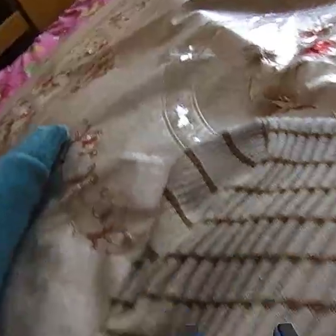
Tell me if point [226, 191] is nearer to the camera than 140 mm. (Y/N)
N
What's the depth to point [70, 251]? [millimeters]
~366 mm
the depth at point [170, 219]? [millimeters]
~279 mm
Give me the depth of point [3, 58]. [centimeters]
~135.8 cm
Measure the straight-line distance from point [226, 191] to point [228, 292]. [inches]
~3.0 in
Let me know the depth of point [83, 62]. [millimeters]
~673 mm
